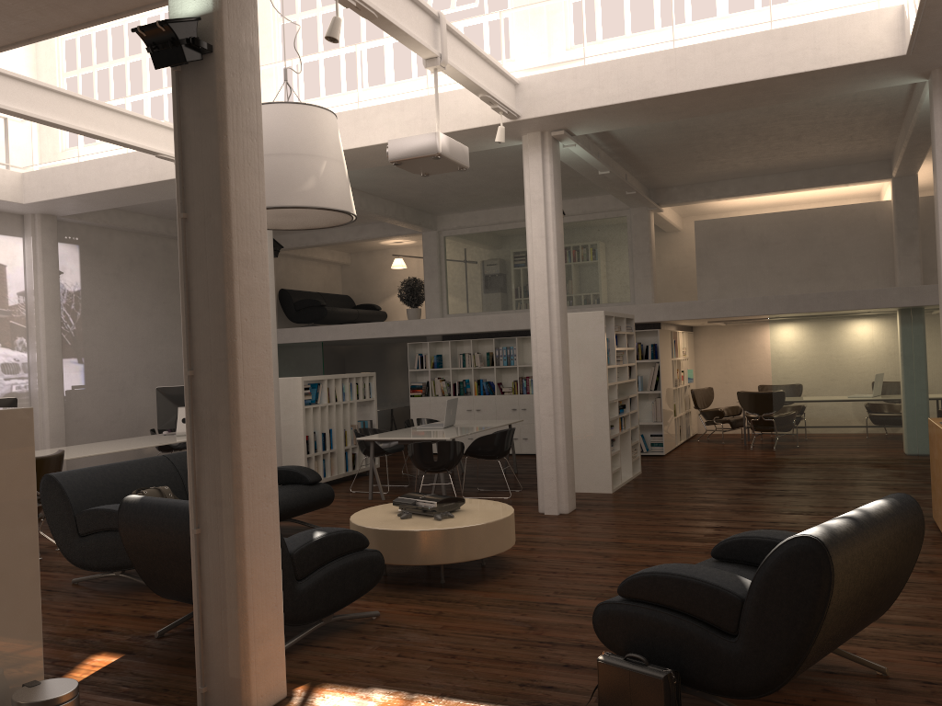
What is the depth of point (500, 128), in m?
9.582
